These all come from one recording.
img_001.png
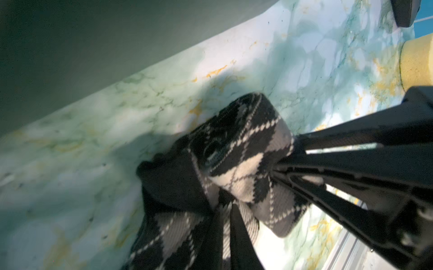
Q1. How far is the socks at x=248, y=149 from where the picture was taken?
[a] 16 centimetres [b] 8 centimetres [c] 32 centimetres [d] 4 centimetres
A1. [b] 8 centimetres

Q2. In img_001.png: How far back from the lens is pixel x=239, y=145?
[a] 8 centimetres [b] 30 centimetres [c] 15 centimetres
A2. [a] 8 centimetres

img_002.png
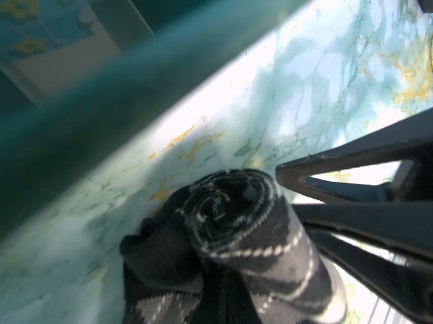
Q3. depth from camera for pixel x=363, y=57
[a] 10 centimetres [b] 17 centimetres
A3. [b] 17 centimetres

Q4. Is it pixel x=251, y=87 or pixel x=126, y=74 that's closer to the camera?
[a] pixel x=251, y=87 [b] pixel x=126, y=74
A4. [b] pixel x=126, y=74

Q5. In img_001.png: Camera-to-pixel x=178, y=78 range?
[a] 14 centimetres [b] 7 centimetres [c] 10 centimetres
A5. [c] 10 centimetres

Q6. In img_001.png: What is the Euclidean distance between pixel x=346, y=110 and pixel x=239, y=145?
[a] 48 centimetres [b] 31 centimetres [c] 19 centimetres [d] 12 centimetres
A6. [c] 19 centimetres

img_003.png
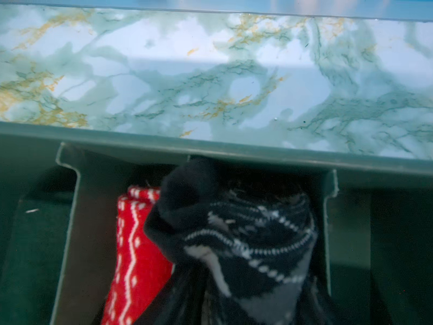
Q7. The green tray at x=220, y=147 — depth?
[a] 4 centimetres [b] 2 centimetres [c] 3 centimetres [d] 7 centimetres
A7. [d] 7 centimetres

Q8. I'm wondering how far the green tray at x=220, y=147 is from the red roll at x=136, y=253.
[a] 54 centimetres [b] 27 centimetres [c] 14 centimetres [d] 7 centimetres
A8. [d] 7 centimetres

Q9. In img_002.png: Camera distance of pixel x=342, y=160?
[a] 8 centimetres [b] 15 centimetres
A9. [a] 8 centimetres

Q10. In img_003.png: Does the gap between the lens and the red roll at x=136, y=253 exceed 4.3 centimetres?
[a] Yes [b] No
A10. [a] Yes

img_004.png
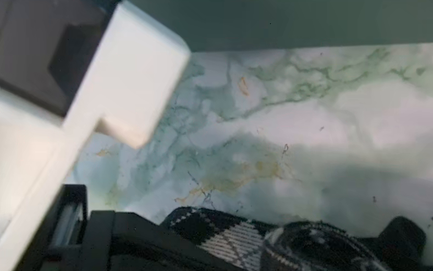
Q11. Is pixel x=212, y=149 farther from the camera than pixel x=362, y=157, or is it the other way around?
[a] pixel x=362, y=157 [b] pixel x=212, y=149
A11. [b] pixel x=212, y=149

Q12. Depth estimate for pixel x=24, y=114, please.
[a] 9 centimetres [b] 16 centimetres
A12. [a] 9 centimetres

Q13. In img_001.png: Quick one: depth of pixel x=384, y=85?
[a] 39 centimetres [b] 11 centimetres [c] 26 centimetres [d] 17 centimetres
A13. [c] 26 centimetres

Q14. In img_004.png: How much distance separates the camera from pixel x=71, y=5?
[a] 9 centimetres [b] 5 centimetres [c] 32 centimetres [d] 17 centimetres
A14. [a] 9 centimetres

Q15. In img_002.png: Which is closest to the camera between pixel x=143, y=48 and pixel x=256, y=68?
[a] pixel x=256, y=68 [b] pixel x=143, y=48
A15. [b] pixel x=143, y=48

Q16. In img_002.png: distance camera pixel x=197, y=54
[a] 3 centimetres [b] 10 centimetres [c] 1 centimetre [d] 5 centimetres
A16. [b] 10 centimetres

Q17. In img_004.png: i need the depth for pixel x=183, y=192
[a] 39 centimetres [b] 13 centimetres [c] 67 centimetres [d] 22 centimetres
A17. [d] 22 centimetres

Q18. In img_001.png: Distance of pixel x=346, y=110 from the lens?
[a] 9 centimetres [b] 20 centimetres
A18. [b] 20 centimetres

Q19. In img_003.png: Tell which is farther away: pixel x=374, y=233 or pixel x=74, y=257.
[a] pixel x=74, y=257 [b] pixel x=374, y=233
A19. [b] pixel x=374, y=233

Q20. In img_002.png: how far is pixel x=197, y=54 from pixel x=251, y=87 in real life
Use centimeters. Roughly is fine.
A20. 4 centimetres

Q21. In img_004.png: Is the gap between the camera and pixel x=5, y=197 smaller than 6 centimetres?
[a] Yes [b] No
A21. [b] No

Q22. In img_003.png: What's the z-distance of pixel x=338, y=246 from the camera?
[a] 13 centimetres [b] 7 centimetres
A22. [a] 13 centimetres

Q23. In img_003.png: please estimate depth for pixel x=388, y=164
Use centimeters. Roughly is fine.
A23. 6 centimetres

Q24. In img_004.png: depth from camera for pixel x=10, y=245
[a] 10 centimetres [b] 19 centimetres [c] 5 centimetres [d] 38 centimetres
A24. [a] 10 centimetres

